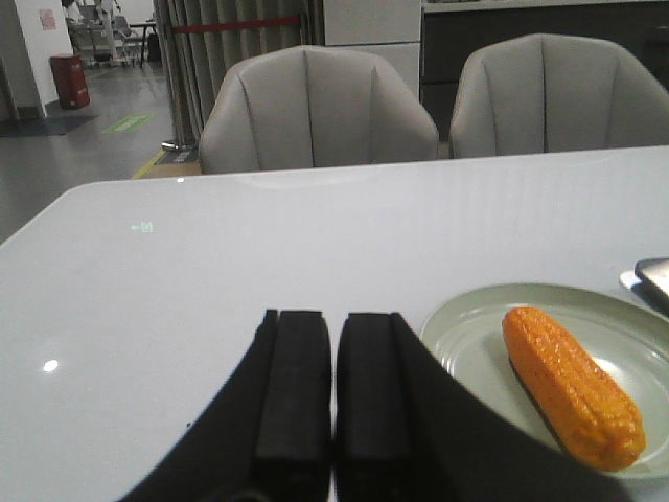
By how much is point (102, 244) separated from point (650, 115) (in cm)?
105.2

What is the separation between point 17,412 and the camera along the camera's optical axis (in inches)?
14.52

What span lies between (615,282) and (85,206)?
0.680 m

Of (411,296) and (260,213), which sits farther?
(260,213)

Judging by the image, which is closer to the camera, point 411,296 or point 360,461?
point 360,461

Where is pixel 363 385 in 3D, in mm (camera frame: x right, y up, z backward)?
(5, -27, -89)

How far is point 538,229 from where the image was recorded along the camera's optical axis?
0.608 meters

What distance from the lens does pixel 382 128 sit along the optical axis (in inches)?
42.60

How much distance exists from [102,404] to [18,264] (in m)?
0.300

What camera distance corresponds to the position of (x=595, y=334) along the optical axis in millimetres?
405

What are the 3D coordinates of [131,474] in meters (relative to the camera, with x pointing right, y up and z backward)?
(-0.125, -0.151, -0.316)

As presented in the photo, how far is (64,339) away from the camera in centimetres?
44.9

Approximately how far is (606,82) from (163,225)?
3.179 ft

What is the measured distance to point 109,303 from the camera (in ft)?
1.642

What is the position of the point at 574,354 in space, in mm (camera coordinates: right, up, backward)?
(151, -80, -327)

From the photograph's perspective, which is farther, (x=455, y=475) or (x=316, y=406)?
(x=316, y=406)

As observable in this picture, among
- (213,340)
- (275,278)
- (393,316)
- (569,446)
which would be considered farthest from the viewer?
(275,278)

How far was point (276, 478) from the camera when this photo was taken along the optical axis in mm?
71

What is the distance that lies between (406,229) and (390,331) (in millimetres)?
525

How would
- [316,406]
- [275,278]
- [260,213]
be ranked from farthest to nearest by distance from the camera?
1. [260,213]
2. [275,278]
3. [316,406]

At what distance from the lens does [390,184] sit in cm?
77.8

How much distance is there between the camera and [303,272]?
54.0 cm

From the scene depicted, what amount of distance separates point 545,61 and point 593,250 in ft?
2.418
